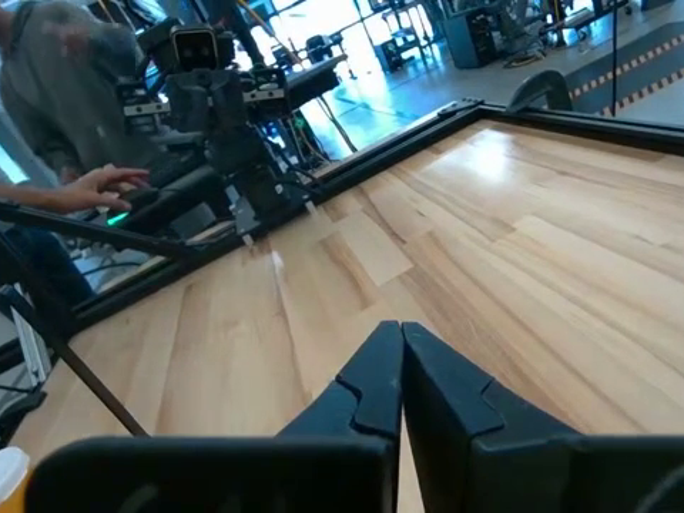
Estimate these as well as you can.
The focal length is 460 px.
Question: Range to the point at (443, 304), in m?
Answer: ~0.378 metres

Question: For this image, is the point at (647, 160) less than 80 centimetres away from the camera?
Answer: yes

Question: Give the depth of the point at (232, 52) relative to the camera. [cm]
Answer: ~56.7 centimetres

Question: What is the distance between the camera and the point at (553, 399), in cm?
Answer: ~25.8 centimetres

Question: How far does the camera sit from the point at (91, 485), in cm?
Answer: ~3.6 centimetres

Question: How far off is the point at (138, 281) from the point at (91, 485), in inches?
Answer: ~30.7 inches

